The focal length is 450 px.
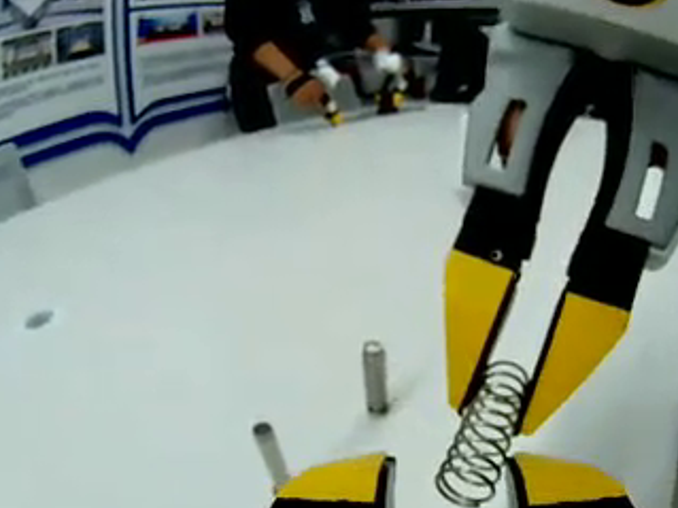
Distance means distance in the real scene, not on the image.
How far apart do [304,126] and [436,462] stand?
125.6cm

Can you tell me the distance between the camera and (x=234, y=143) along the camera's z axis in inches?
47.21

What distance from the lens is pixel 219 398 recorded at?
1.077ft

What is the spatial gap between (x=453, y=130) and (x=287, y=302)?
90.8cm

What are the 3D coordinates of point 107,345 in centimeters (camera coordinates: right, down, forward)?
(-23.4, 8.8, 39.9)

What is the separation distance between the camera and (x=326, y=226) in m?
0.615

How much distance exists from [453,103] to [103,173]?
178.8cm

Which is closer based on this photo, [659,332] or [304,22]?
[659,332]

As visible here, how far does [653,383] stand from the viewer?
0.904 ft

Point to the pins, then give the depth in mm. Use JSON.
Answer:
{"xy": [375, 373], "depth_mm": 283}

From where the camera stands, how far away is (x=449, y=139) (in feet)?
3.526

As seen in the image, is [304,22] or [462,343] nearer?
[462,343]

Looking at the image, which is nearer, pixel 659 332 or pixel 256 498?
pixel 256 498

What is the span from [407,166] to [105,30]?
1.838 m

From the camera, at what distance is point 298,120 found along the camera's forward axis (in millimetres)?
1499

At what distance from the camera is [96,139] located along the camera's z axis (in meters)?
1.949

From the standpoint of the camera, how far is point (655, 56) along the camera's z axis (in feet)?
0.341

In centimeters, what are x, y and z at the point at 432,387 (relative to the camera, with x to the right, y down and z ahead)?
(6.7, 10.0, 31.8)
